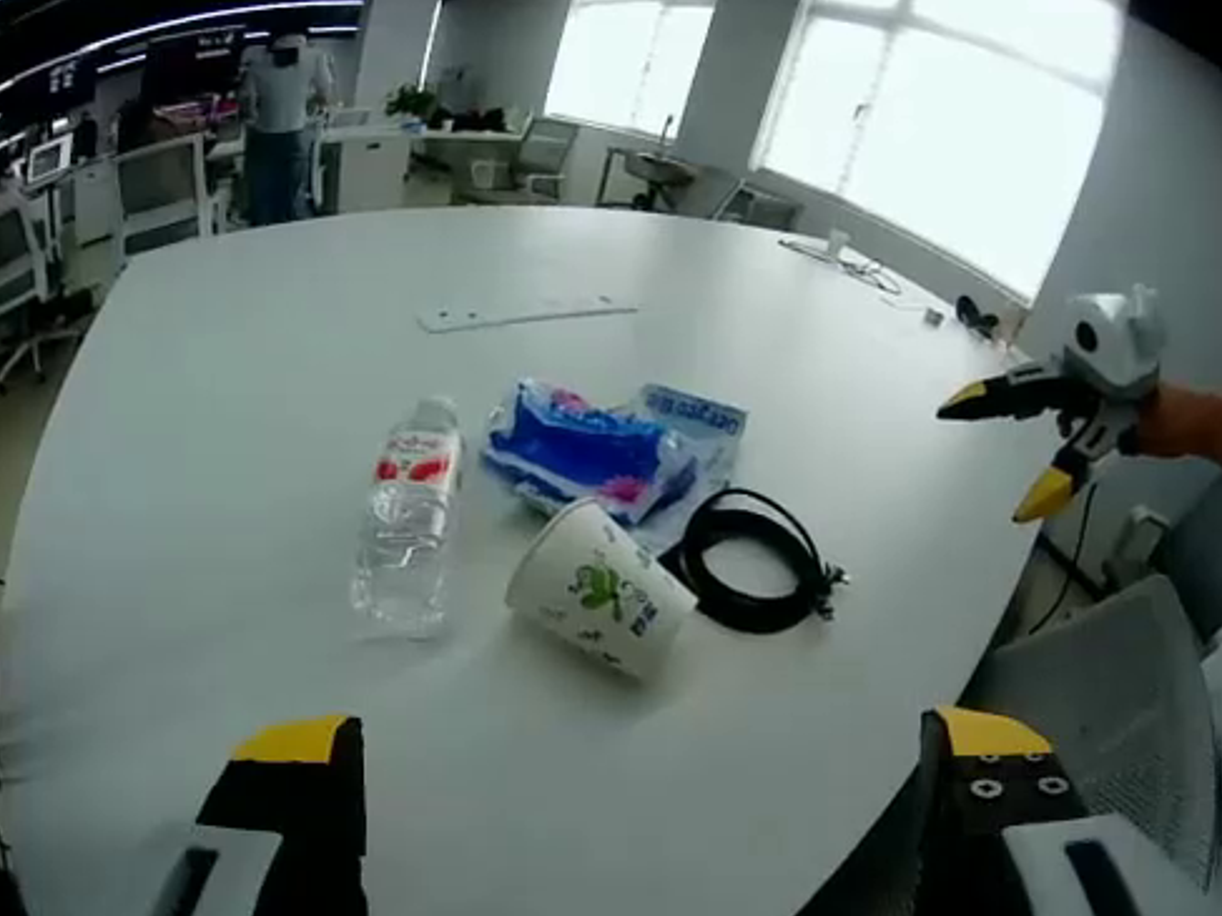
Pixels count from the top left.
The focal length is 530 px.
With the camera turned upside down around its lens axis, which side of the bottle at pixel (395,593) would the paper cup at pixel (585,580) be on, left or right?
left

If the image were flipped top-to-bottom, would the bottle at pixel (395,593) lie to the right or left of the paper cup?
left

